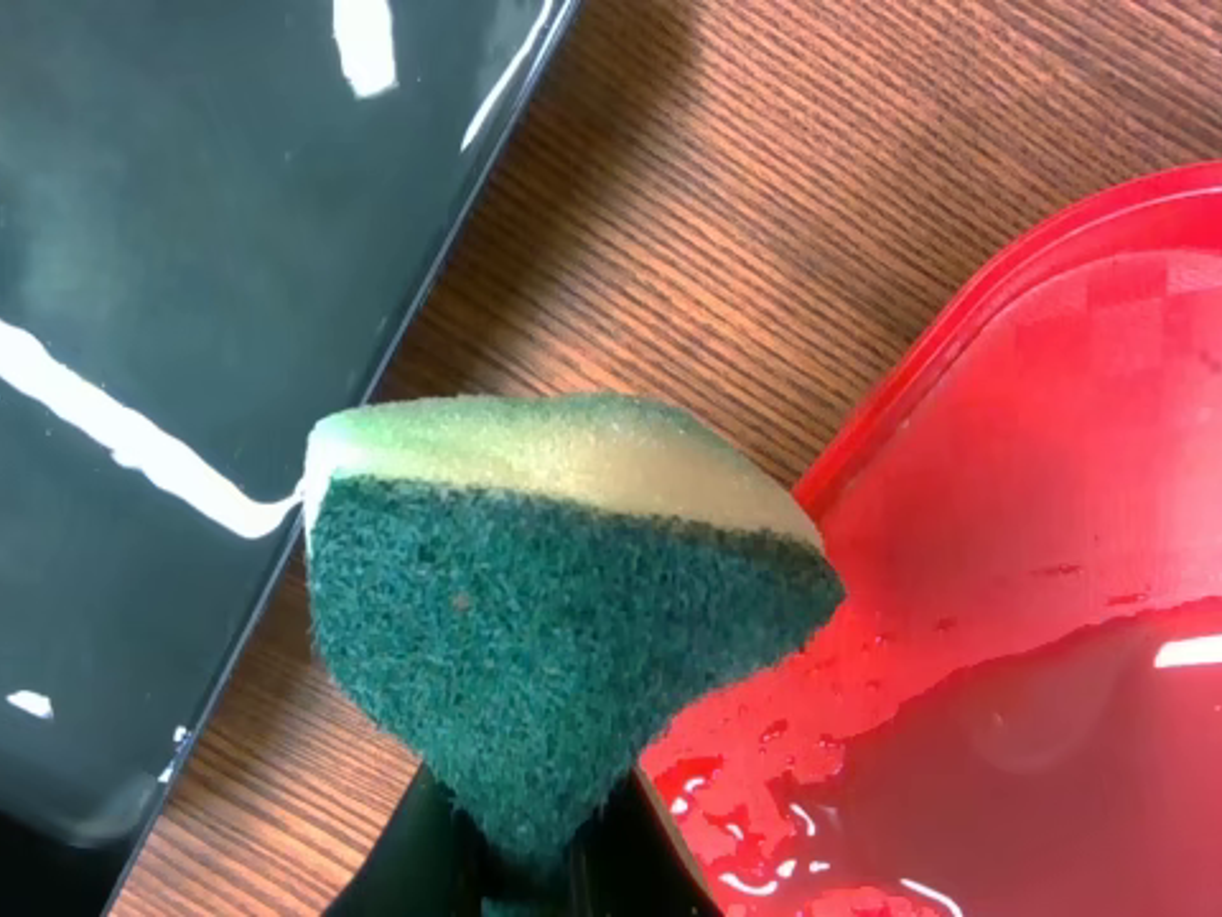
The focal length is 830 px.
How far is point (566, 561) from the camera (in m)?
0.065
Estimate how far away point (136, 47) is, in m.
0.153
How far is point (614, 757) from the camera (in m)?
0.069
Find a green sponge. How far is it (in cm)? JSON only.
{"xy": [566, 561], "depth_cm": 6.5}
